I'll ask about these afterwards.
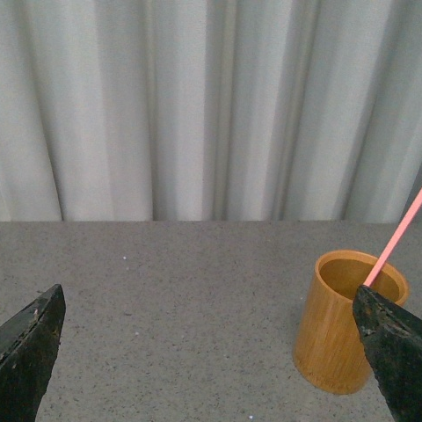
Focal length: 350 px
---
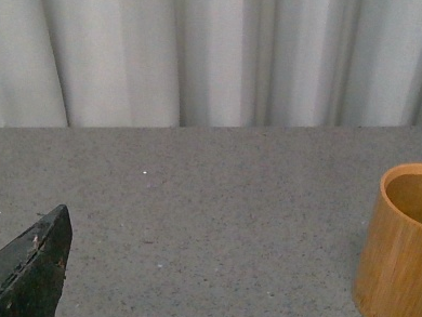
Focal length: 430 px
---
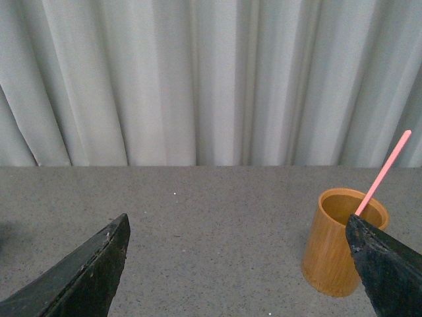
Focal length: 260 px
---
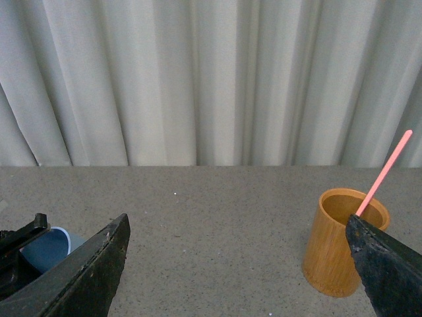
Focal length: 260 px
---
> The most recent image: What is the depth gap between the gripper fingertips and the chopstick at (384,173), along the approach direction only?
roughly 205 mm
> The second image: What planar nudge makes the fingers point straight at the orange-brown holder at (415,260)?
147 mm right, 178 mm down
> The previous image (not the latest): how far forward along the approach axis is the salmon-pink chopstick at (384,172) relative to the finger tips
roughly 204 mm
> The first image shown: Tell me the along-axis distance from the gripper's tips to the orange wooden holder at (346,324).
roughly 147 mm
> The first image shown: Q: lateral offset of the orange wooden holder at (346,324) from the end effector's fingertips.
148 mm right
